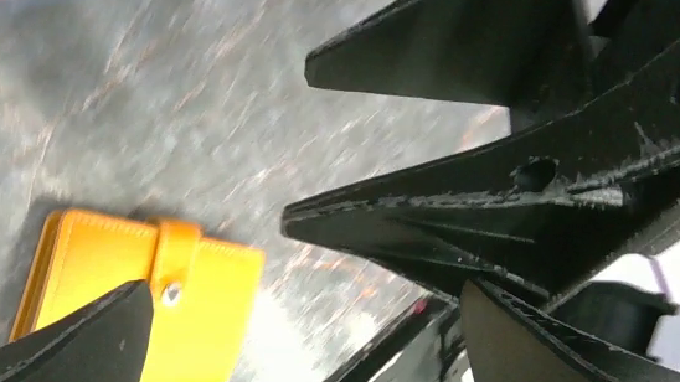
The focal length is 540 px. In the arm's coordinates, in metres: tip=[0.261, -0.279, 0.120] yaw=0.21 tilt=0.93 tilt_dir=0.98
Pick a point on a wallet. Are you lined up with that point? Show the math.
Wallet: at (101, 249)
Going straight down, the gripper lands at: (133, 222)
Gap right in the picture ≈ -0.015 m
Gap up in the picture ≈ -0.008 m
Picture right, in the arm's axes = (cos(yaw), sin(yaw)) = (cos(0.21), sin(0.21)) = (0.978, 0.208)
Picture up, in the arm's axes = (-sin(yaw), cos(yaw)) = (-0.208, 0.978)
Move = gap right · picture right + gap up · picture up = -0.015 · (0.978, 0.208) + (-0.008) · (-0.208, 0.978) = (-0.013, -0.011) m
Goal = tip + move = (0.261, -0.279) + (-0.013, -0.011) = (0.248, -0.290) m
Length of the move = √((-0.013)² + (-0.011)²) = 0.017 m
Lined up (within 0.02 m)? 0.017 < 0.02, so yes
